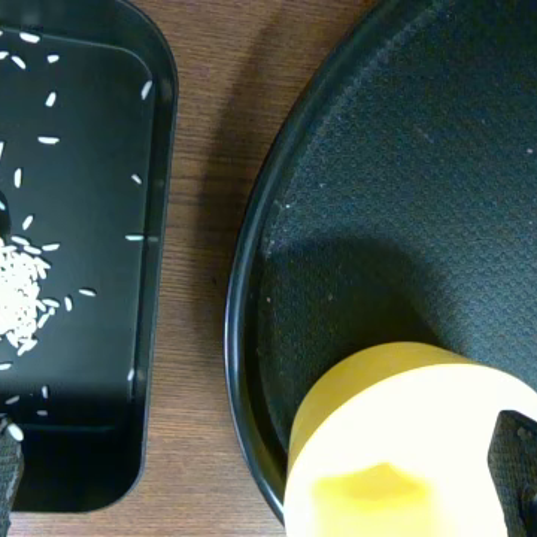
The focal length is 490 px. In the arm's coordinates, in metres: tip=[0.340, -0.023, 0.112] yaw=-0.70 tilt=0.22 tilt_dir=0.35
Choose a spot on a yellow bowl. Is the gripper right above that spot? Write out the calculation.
Yellow bowl: at (393, 430)
Where the gripper would land: (228, 286)
Offset right in the picture ≈ 0.064 m
Offset up in the picture ≈ -0.054 m
Picture right, in the arm's axes = (cos(yaw), sin(yaw)) = (cos(-0.70), sin(-0.70)) = (0.765, -0.644)
Picture up, in the arm's axes = (-sin(yaw), cos(yaw)) = (0.644, 0.765)
Move = offset right * picture right + offset up * picture up = 0.064 * (0.765, -0.644) + (-0.054) * (0.644, 0.765) = (0.014, -0.083) m
Target = tip + move = (0.340, -0.023) + (0.014, -0.083) = (0.354, -0.106) m
Length of the move = sqrt(0.014^2 + (-0.083)^2) = 0.084 m
Lined up (within 0.02 m)? 0.084 >= 0.02, so no
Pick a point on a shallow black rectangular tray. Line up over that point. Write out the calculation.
Shallow black rectangular tray: at (111, 121)
Where the gripper would land: (228, 286)
Offset right in the picture ≈ -0.045 m
Offset up in the picture ≈ 0.064 m
Picture right, in the arm's axes = (cos(yaw), sin(yaw)) = (cos(-0.70), sin(-0.70)) = (0.765, -0.644)
Picture up, in the arm's axes = (-sin(yaw), cos(yaw)) = (0.644, 0.765)
Move = offset right * picture right + offset up * picture up = -0.045 * (0.765, -0.644) + 0.064 * (0.644, 0.765) = (0.007, 0.078) m
Target = tip + move = (0.340, -0.023) + (0.007, 0.078) = (0.347, 0.055) m
Length of the move = sqrt(0.007^2 + 0.078^2) = 0.078 m
Already lined up (within 0.02 m)? 0.078 >= 0.02, so no
